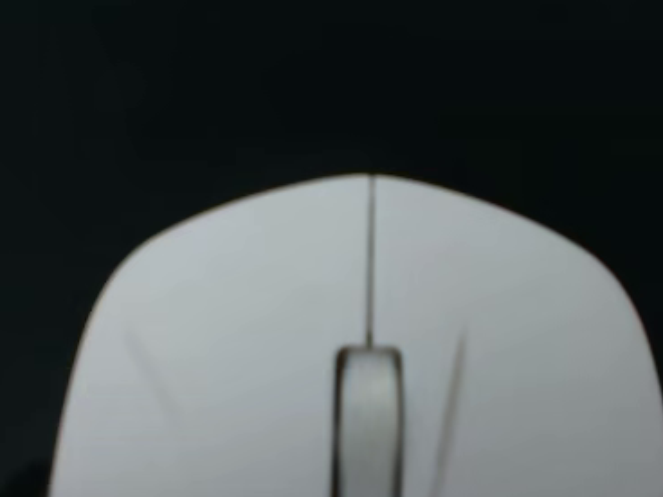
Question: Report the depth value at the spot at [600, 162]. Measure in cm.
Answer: 17.8 centimetres

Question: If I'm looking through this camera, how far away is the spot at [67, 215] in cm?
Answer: 17.9 centimetres

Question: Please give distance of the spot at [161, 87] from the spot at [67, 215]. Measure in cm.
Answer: 2.6 centimetres

